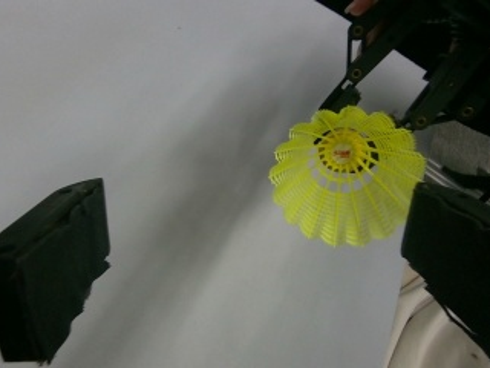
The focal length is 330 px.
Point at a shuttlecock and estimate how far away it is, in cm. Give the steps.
Pixel: (346, 174)
Edge pixels: (318, 238), (370, 114)
Size in the image = sqrt((370 - 318)**2 + (238 - 114)**2) = 134 px
Actual size ~ 6.1 cm
Distance = focal length * actual size / size in the image = 330 * 6.1 / 134 = 15.0 cm
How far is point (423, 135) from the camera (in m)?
0.375
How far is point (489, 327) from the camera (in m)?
0.068
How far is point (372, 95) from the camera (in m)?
0.405
